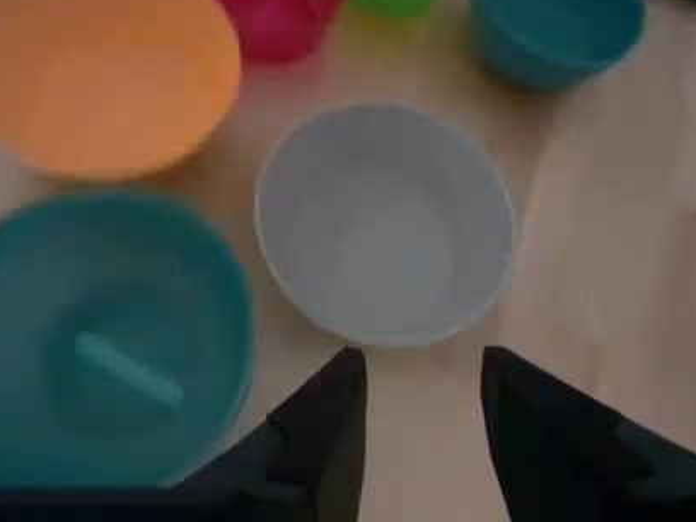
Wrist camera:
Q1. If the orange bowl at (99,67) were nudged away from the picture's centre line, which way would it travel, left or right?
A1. left

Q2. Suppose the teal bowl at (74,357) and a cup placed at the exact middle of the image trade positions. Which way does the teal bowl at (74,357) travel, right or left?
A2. right

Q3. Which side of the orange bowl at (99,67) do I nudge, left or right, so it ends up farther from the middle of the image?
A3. right

